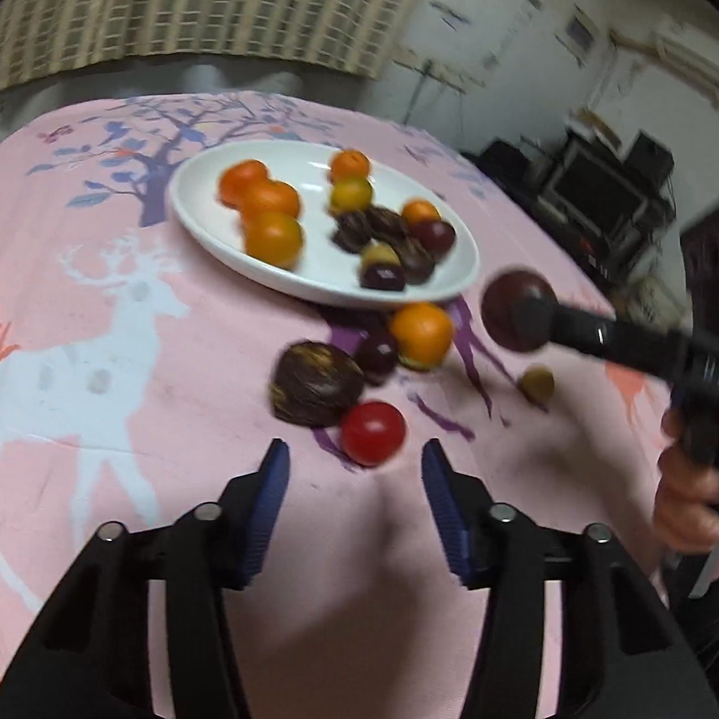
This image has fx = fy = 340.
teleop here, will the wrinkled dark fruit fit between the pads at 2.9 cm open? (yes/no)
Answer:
no
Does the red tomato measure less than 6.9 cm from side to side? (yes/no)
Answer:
yes
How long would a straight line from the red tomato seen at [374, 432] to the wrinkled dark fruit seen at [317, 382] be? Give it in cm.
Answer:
about 3.3 cm
